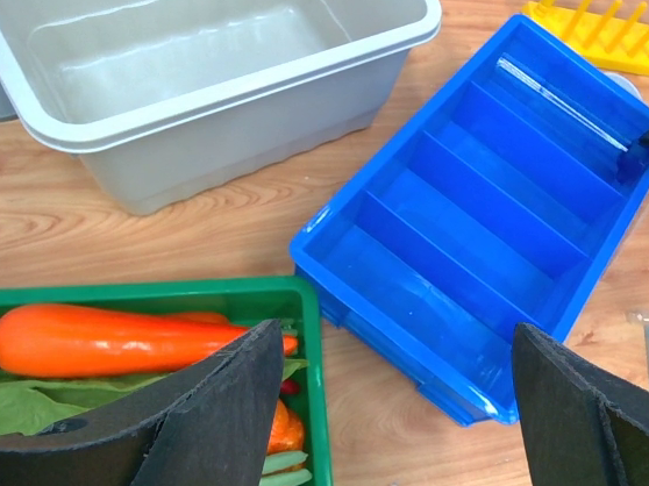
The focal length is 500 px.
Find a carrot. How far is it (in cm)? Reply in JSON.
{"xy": [57, 341], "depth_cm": 29.3}
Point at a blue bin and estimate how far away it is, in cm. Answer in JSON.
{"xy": [492, 220], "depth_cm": 46.8}
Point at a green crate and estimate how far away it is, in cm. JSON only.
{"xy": [252, 300], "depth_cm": 36.6}
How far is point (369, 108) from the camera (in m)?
0.452
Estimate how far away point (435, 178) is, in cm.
47.3
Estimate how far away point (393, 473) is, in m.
0.388
